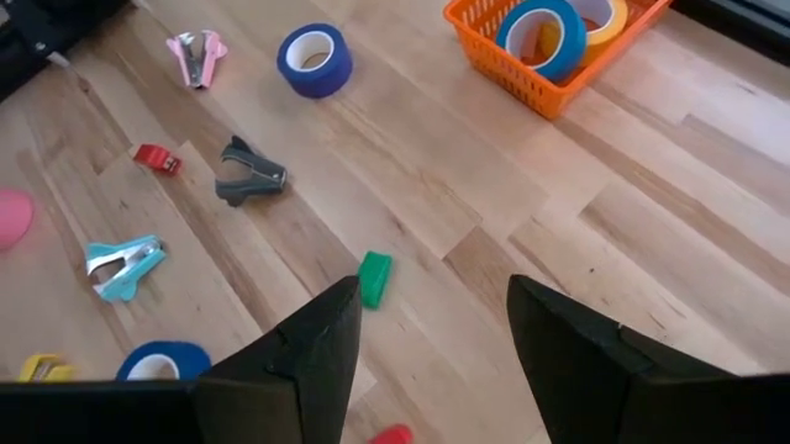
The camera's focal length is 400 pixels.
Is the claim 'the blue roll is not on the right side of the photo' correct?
no

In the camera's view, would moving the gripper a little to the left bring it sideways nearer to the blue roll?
no

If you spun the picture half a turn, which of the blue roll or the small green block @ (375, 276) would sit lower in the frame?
the blue roll

